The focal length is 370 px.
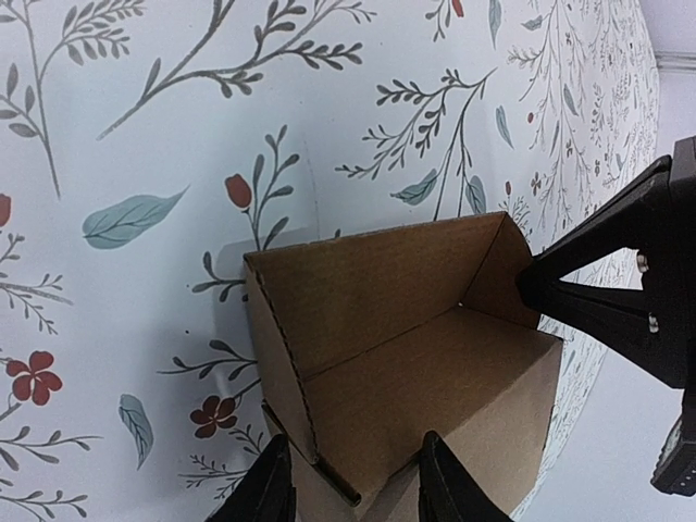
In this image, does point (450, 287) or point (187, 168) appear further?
point (450, 287)

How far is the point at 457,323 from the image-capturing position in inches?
6.02

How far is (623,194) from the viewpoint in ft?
0.32

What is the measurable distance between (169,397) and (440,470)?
86 millimetres

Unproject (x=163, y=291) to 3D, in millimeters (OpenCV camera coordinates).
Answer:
(-54, 10, 99)

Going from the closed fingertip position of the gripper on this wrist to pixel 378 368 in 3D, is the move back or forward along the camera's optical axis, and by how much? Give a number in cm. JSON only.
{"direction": "forward", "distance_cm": 3.6}

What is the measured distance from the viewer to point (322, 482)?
92 millimetres

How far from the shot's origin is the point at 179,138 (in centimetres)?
9.2

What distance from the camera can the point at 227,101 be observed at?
9.7 centimetres

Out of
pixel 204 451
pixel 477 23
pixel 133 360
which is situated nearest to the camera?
pixel 133 360

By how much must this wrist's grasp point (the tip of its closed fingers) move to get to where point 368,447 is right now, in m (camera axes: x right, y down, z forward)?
(0.004, 0.001, 0.003)

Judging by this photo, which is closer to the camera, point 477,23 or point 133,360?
point 133,360

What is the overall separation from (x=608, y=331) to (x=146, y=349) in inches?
6.04

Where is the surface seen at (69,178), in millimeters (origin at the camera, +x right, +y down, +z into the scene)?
(-73, -21, 76)

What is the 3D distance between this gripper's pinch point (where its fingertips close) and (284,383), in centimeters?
2.8

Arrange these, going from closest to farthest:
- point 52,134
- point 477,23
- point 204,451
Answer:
point 52,134 → point 204,451 → point 477,23

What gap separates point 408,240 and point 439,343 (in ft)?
0.14

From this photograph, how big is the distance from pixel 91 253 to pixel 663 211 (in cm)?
15.1

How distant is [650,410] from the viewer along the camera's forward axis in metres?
0.40

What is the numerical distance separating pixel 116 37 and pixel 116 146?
0.101 feet

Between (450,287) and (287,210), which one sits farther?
(450,287)

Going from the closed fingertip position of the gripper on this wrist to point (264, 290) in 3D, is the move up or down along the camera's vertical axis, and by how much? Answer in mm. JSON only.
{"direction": "up", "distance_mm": 44}

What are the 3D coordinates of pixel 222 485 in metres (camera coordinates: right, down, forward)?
(-0.051, 0.091, 0.124)

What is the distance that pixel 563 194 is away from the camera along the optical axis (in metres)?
0.24

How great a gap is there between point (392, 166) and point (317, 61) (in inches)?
1.94

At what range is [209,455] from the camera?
11.9 cm

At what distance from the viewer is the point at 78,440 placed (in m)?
0.09
